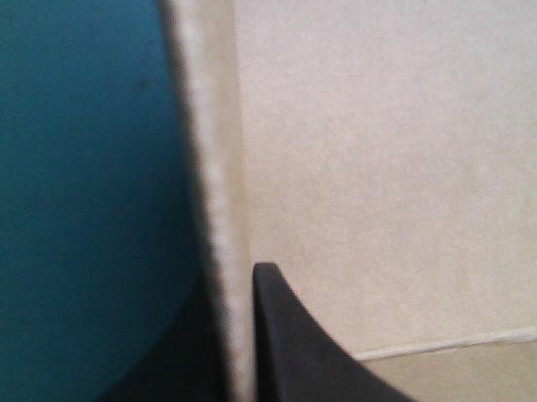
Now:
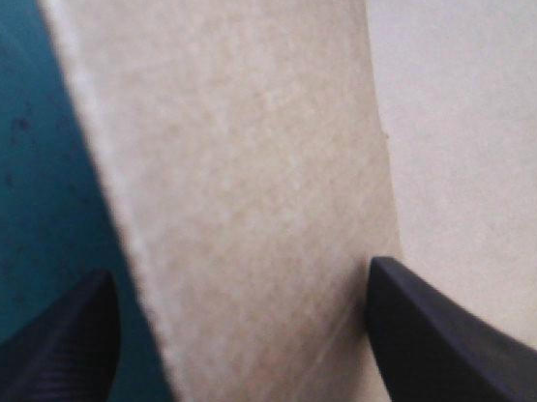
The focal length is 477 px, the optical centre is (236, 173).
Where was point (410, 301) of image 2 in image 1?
on the gripper
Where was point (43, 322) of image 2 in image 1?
on the gripper
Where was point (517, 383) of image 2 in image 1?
on the gripper
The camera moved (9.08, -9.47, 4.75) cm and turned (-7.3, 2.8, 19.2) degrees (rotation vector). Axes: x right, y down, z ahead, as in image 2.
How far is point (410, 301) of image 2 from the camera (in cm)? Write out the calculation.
Match in image 1: it moves with the camera, so can't triangulate
Depth by eye ≈ 9.3 cm
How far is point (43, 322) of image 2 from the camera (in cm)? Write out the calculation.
Match in image 1: it moves with the camera, so can't triangulate
Depth by eye ≈ 9.1 cm
